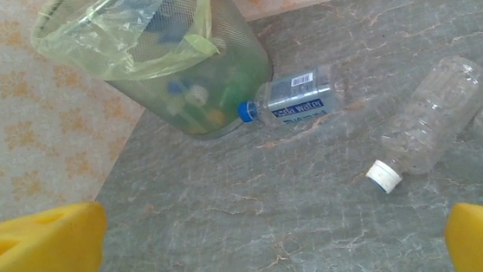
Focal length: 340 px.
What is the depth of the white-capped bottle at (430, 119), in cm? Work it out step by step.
Physical size ≈ 16.1 cm
Endpoints: (378, 185), (475, 64)
Size in the image = √((475 − 378)² + (185 − 64)²) = 155 px
Depth = focal length × physical size ÷ size in the image = 340 × 16.1 ÷ 155 = 35.3 cm
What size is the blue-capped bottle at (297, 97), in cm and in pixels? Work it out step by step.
Physical size ≈ 16.3 cm
Endpoints: (239, 115), (342, 84)
Size in the image = √((342 − 239)² + (115 − 84)²) = 108 px
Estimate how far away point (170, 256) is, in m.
0.476
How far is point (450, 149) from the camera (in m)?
0.367
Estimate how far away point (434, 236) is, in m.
0.325
